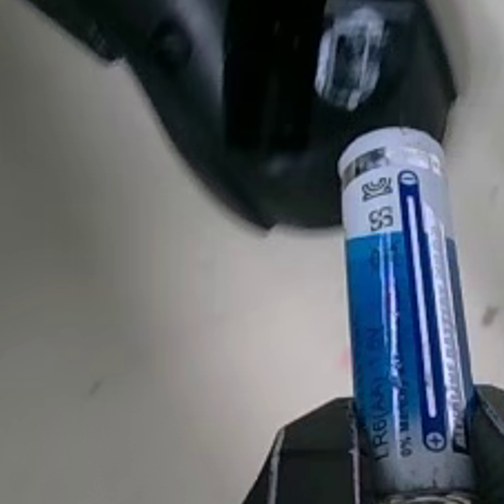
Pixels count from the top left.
(1) For a two-finger grasp, how wide is the battery at (398, 307) in meters?
Solution: Approximately 0.013 m
(2) Could you estimate how far the battery at (398, 307) is from the camera in meters?
Solution: Approximately 0.099 m
